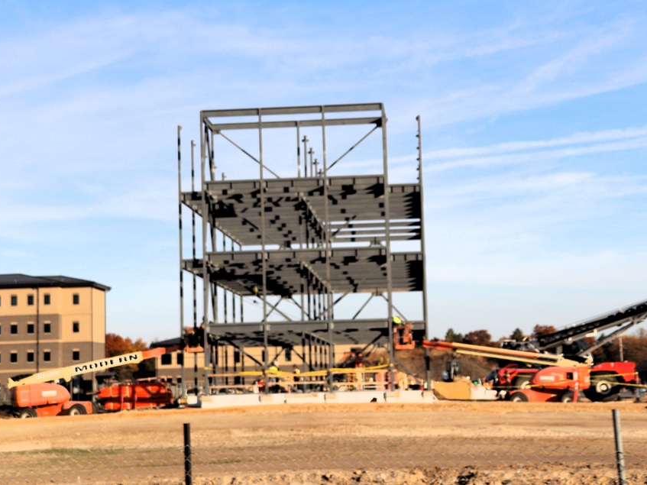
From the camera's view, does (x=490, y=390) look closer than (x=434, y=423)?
No

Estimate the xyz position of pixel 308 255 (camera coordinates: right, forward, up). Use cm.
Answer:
(-68, 4019, -58)

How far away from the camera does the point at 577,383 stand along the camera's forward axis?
38.3 metres

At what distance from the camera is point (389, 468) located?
1456cm

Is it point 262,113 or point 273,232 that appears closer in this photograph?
point 262,113

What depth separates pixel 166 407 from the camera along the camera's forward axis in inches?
1585

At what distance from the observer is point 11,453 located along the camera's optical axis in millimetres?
20157

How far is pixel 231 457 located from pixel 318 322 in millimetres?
22641

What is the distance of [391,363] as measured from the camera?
130 feet

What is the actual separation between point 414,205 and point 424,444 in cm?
2552

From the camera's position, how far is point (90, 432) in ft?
85.2

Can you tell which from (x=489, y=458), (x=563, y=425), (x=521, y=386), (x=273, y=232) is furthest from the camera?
(x=273, y=232)

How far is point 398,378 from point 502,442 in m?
30.2

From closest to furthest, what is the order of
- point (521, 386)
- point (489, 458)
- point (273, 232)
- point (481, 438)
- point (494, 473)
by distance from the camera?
point (494, 473)
point (489, 458)
point (481, 438)
point (521, 386)
point (273, 232)

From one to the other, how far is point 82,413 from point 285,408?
31.8 ft

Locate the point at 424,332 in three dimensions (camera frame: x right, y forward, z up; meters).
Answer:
(4.98, 44.57, -4.45)

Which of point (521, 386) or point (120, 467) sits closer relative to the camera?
point (120, 467)

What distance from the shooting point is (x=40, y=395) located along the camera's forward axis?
1499 inches

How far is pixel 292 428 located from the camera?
2469cm

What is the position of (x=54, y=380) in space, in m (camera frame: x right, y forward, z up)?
(-12.13, 40.66, -6.24)

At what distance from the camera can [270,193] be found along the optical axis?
40370 mm

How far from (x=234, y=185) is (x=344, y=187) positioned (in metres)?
4.97

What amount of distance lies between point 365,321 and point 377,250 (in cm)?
328
